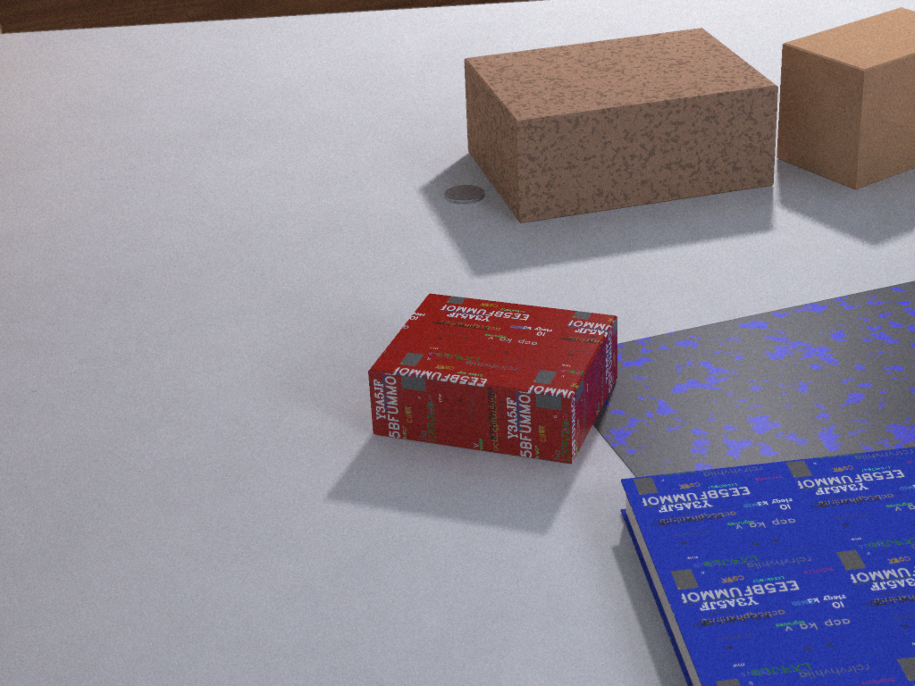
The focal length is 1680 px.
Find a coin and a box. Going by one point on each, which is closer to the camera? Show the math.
Coin: at (465, 194), depth ≈ 86.9 cm
Box: at (495, 377), depth ≈ 64.2 cm
Compare the depths: 64.2 < 86.9
Closer to the camera: box
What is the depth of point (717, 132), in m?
0.843
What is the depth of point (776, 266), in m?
0.784
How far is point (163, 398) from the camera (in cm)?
70.1
